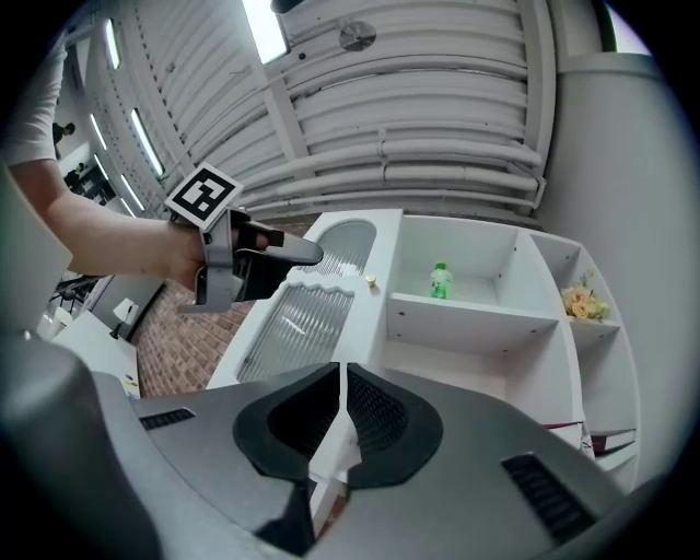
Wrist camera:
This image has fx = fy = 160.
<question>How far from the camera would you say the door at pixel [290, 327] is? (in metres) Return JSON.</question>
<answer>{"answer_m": 0.321}</answer>
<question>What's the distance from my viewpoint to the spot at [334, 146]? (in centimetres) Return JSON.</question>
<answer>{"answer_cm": 120.8}</answer>
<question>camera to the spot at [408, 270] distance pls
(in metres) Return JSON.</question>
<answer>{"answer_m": 0.641}</answer>
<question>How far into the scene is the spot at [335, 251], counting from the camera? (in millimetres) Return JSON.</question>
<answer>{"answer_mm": 456}</answer>
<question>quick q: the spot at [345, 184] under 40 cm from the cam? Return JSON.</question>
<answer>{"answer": false}</answer>
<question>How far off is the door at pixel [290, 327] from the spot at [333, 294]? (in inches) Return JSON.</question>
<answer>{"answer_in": 4.4}</answer>
